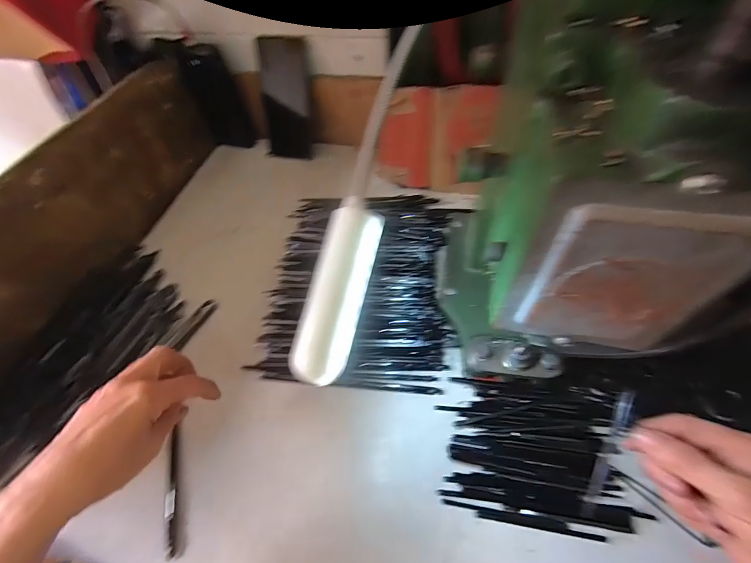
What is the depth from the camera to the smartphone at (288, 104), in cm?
55.1
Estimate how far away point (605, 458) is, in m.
0.255
